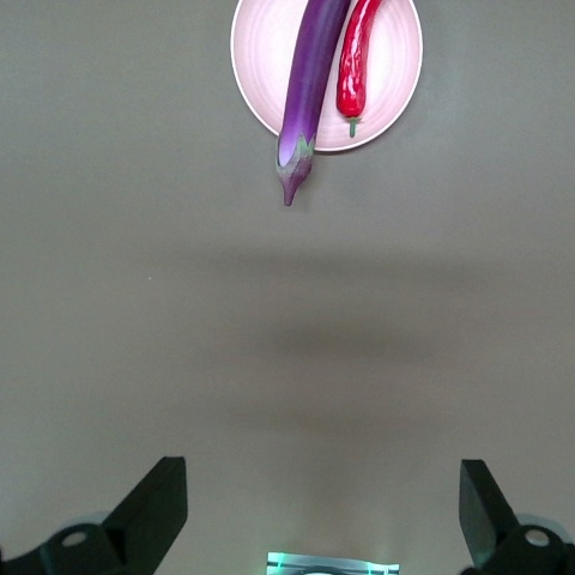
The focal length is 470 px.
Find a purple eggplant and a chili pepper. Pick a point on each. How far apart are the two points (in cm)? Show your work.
Purple eggplant: at (322, 20), depth ≈ 45.0 cm
Chili pepper: at (352, 74), depth ≈ 47.6 cm
Difference across the image ≈ 5.0 cm
Depth difference = 47.6 − 45.0 = 2.6 cm
Total distance = √(difference across the image² + depth difference²) = √(5.0² + 2.6²) = 5.6 cm
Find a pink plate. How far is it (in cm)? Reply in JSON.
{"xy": [264, 30], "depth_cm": 48.2}
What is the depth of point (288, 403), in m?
0.613
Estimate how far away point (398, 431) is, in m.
0.623
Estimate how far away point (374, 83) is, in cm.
50.0
